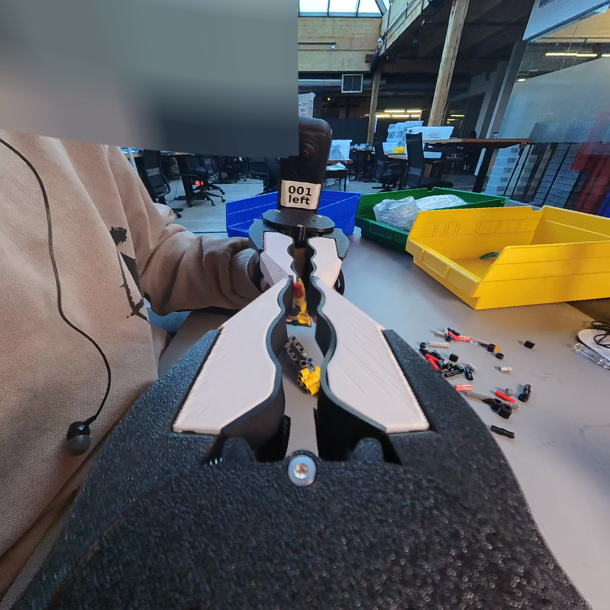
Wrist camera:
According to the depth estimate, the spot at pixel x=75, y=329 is 187 mm from the camera.
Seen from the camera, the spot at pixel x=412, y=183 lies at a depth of 3384 mm.
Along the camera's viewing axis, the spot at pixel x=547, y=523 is 166 mm out.
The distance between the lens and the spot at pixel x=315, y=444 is 211 mm.
